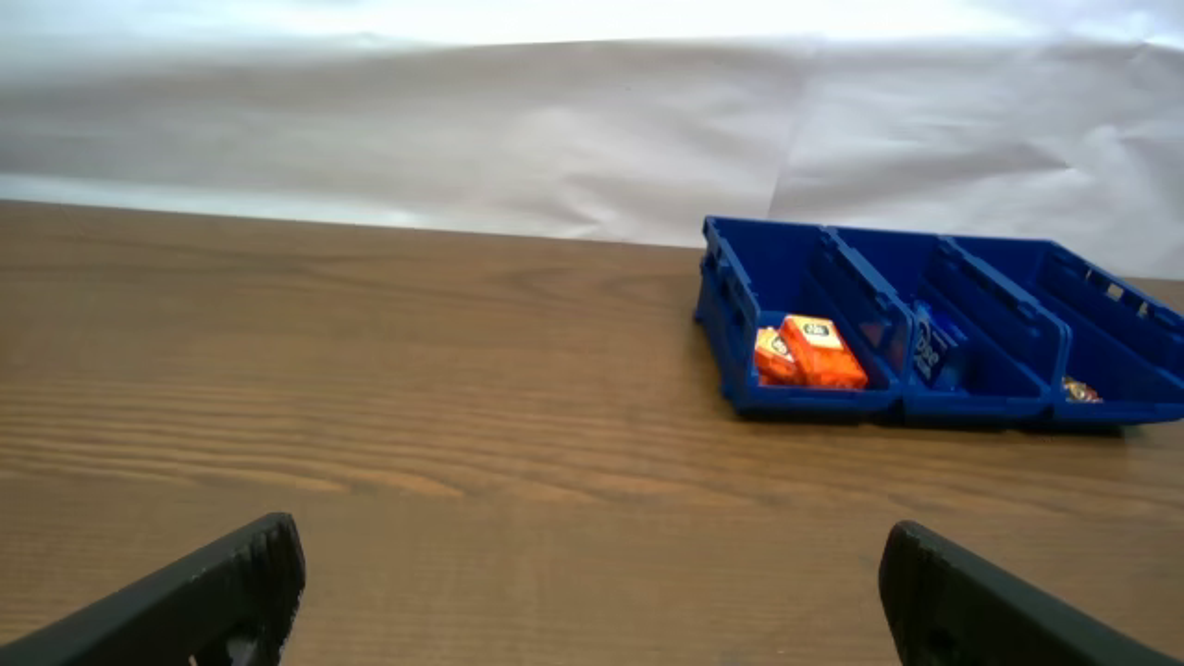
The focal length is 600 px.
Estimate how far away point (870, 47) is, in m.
0.50
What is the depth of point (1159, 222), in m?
0.60
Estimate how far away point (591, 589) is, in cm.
27.9
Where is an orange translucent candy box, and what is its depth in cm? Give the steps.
Pixel: (827, 363)
Endpoints: (802, 317), (840, 387)
Apparent size = sqrt((840 - 802)**2 + (387 - 317)**2) = 80 px
Real size ~ 5.3 cm
Distance = focal length * real size / apparent size = 600 * 5.3 / 80 = 39.8 cm
